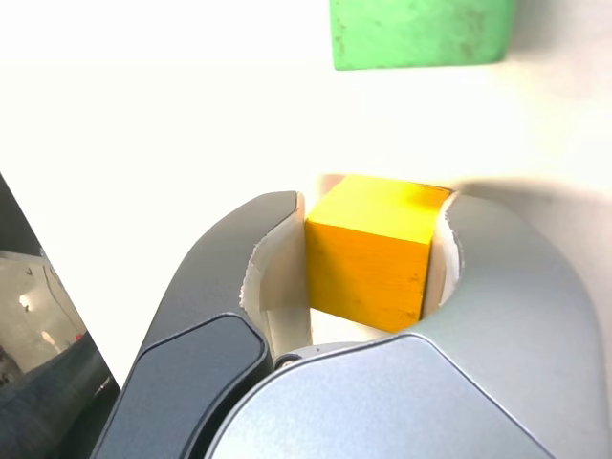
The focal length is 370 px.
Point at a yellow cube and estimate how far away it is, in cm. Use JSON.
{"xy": [372, 253], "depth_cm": 10.4}
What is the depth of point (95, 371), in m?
0.946
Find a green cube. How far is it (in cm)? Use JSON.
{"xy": [418, 32], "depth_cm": 8.3}
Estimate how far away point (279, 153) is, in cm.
15.9
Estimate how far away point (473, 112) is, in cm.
11.7
